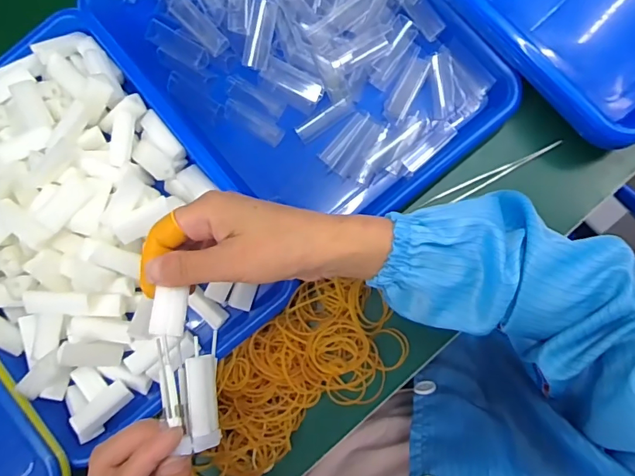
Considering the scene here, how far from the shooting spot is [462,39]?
0.382m

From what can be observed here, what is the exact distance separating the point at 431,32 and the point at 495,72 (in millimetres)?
64

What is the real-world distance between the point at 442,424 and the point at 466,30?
32.1 cm

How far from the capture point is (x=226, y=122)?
394mm

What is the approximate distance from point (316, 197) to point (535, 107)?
0.203 meters

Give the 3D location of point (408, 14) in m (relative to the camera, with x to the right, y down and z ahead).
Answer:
(0.078, -0.191, 0.386)

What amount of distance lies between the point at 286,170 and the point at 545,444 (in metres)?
0.286

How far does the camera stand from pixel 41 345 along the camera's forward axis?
36.3 centimetres

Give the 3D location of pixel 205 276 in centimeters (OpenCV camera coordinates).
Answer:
(-6.8, 2.3, 27.7)

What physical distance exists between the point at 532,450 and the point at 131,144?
384mm

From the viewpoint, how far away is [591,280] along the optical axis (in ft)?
0.889

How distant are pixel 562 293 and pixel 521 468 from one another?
113 millimetres

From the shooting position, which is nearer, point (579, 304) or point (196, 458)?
point (579, 304)

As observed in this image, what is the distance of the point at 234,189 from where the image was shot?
38.3cm

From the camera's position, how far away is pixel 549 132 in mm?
389

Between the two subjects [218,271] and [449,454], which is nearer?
[218,271]

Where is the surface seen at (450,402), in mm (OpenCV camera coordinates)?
(111, 137, 378)

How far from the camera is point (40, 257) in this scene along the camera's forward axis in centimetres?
35.6

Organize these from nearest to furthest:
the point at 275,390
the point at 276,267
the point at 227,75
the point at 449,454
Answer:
the point at 276,267
the point at 449,454
the point at 275,390
the point at 227,75

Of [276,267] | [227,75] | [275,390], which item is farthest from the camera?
[227,75]

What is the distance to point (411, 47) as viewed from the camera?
0.388m

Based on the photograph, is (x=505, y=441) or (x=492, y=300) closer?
(x=492, y=300)

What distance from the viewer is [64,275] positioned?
1.183 ft
